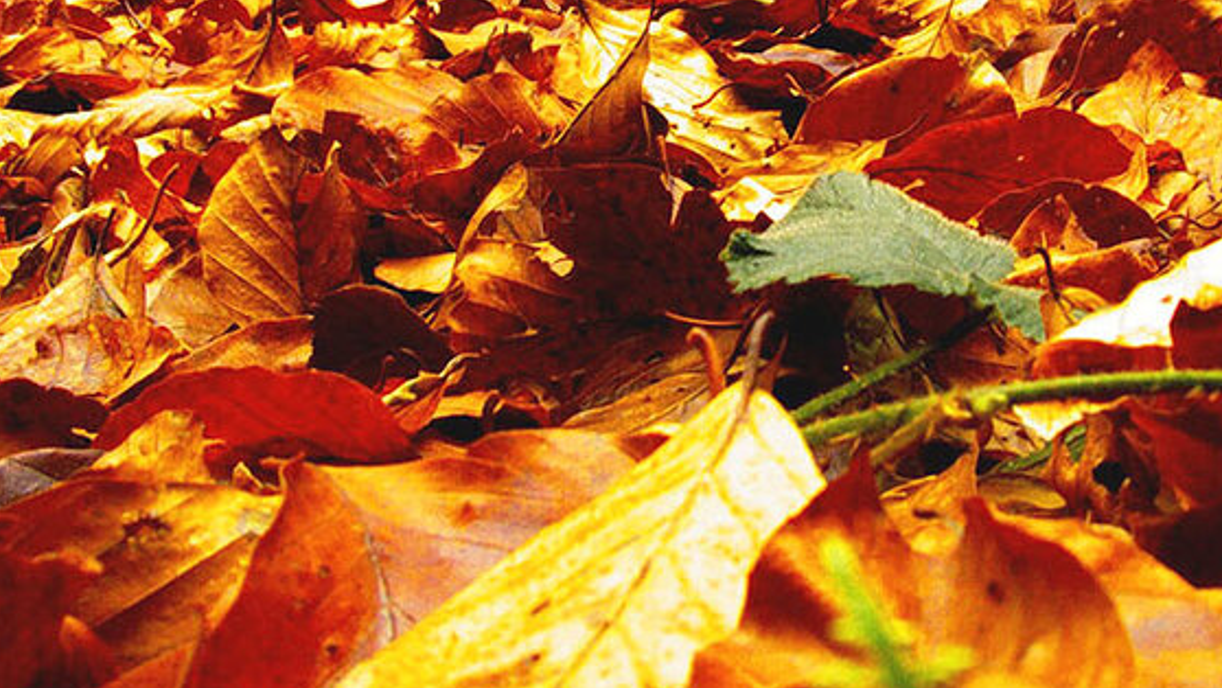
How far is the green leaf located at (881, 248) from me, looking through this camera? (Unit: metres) Approx. 0.323 metres.
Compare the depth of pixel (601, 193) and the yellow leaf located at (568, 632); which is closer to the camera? The yellow leaf located at (568, 632).
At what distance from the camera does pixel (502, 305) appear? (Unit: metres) Approx. 0.402 metres.
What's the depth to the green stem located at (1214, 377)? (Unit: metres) Approx. 0.258 metres.
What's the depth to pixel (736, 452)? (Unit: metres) Approx. 0.271 metres.
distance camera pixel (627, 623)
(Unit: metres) Approx. 0.245 metres.
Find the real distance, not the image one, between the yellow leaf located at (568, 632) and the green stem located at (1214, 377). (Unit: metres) Approx. 0.093 metres.
